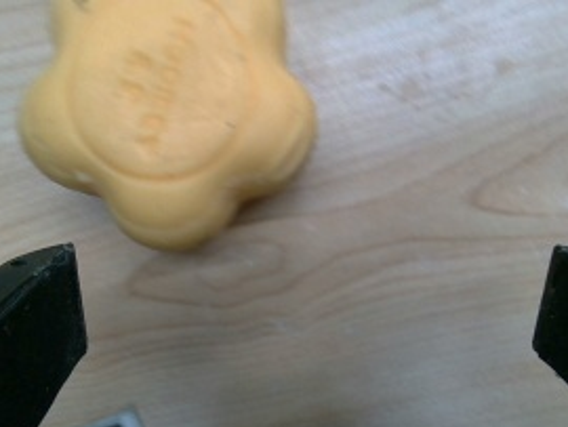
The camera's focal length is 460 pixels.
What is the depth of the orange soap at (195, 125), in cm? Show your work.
Physical size ≈ 6.2 cm
Opposite edges: (17, 125), (314, 125)
Apparent size = 314 - 17 = 297 px
Depth = focal length * physical size / apparent size = 460 * 6.2 / 297 = 9.6 cm
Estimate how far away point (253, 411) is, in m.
0.131
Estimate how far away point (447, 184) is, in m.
0.125
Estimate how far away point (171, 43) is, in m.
0.090
